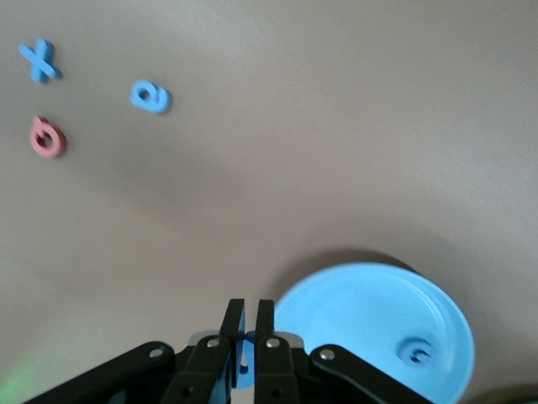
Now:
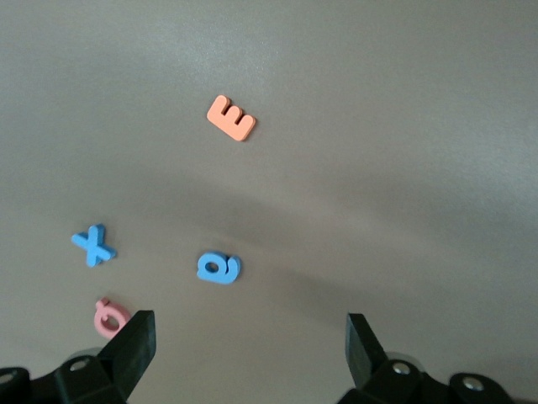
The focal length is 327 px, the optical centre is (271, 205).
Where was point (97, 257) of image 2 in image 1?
[42, 71]
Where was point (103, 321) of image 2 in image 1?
[38, 137]
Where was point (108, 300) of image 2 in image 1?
[46, 119]
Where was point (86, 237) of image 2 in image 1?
[33, 51]
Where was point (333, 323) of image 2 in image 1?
[239, 166]
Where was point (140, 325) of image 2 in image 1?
on the gripper
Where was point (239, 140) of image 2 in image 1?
out of view
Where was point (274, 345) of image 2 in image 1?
[187, 181]
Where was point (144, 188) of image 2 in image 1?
[95, 12]
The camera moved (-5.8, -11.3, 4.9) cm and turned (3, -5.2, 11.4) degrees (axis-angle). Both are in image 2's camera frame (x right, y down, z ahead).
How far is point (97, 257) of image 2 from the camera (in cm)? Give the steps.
Match in image 1: (42, 71)
Lens distortion: small
With the camera's turn undone = (42, 71) rotated by (-3, 5.2, -11.4) degrees = (68, 139)
Disparity in y = 139 - 257 = -118 px
Pixels from centre = 139 - 205 = -66 px
Depth = (focal length * move down - pixels from centre * move ahead) / disparity = (327 * (-11.3) - (-66) * 4.9) / (-118) = (-3695.1 - (-323.4)) / (-118) = -3371.7 / (-118) = 28.6 cm
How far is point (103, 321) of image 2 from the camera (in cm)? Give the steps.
Match in image 1: (38, 137)
Lens distortion: small
With the camera's turn undone = (38, 137) rotated by (-3, 5.2, -11.4) degrees = (75, 199)
Disparity in y = 199 - 321 = -122 px
Pixels from centre = 199 - 205 = -6 px
Depth = (focal length * move down - pixels from centre * move ahead) / disparity = (327 * (-11.3) - (-6) * 4.9) / (-122) = (-3695.1 - (-29.4)) / (-122) = -3665.7 / (-122) = 30.0 cm
